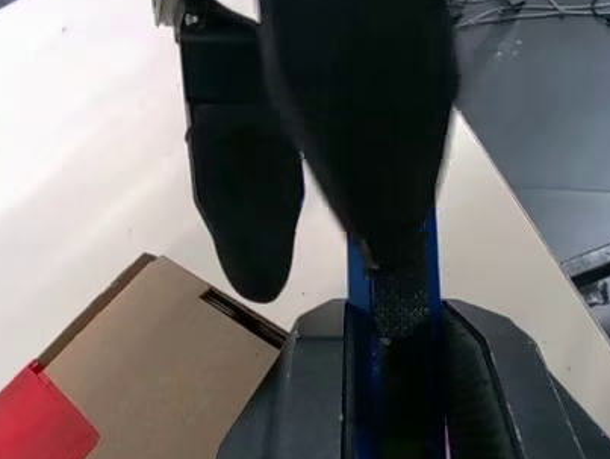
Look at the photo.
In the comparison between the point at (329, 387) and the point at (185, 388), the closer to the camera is the point at (329, 387).
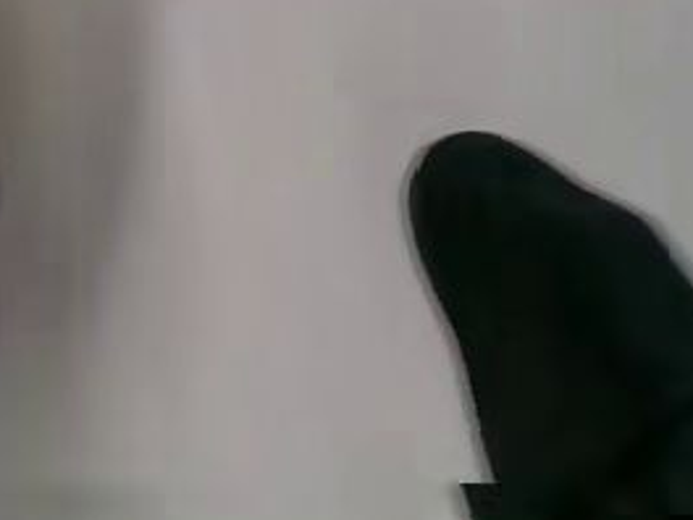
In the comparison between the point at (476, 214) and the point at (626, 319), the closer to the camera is the point at (626, 319).
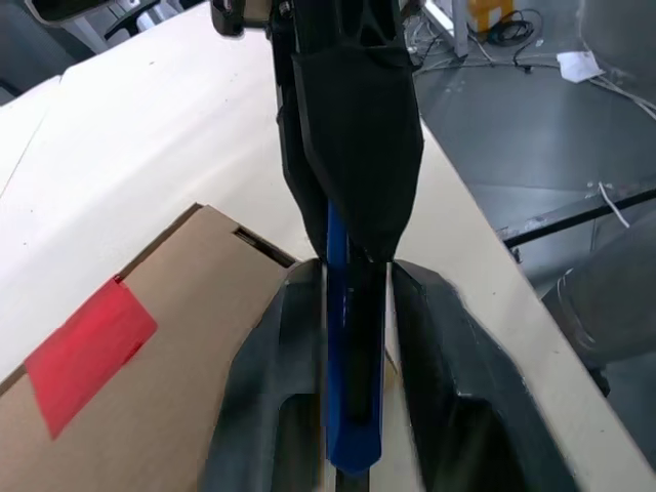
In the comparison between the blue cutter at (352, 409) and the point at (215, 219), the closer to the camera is the blue cutter at (352, 409).
